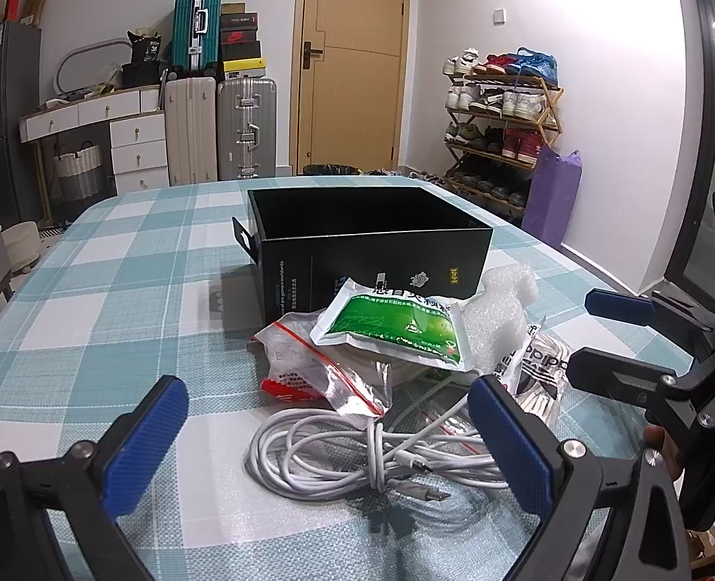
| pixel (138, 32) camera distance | 1215 mm |
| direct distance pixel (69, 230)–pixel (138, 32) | 1905 mm |
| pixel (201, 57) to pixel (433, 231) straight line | 1934 mm |
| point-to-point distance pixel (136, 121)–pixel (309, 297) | 1915 mm |
